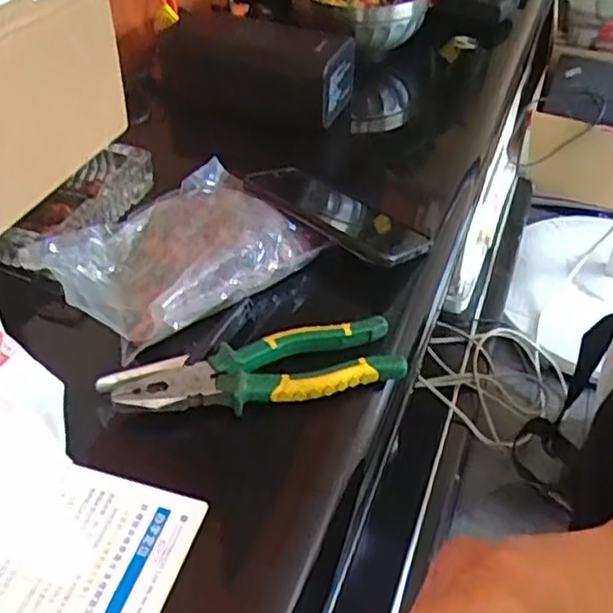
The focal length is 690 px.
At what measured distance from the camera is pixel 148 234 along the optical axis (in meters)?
0.543

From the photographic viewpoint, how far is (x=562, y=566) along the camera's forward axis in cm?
22.5

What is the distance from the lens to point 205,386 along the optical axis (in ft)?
1.496

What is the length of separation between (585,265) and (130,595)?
87.6cm

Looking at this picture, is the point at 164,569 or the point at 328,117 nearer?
the point at 164,569

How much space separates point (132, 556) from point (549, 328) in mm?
741

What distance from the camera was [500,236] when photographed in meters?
1.242

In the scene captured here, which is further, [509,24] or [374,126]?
[509,24]

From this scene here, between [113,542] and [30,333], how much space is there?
0.253 m

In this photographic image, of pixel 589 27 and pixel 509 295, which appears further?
pixel 589 27

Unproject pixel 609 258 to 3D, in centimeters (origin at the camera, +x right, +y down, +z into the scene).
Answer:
(46.4, -7.3, 104.7)

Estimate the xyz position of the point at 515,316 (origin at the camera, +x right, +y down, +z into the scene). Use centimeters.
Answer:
(31.4, 1.5, 103.7)

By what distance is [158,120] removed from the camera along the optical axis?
80.1cm

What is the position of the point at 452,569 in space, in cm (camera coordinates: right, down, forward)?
(4.7, 8.4, 22.3)

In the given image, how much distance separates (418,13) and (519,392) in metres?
0.507

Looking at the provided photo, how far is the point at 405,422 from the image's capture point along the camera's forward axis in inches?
33.71

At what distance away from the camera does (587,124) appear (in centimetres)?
110.7

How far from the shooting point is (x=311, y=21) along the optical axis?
838mm

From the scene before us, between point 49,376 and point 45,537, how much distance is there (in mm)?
95

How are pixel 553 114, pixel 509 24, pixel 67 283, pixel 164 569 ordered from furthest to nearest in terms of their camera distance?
pixel 553 114 > pixel 509 24 > pixel 67 283 > pixel 164 569

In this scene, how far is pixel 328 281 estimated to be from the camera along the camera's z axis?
59.8 cm

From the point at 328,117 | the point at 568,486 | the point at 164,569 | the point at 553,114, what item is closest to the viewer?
the point at 164,569

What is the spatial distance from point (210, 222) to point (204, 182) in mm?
106
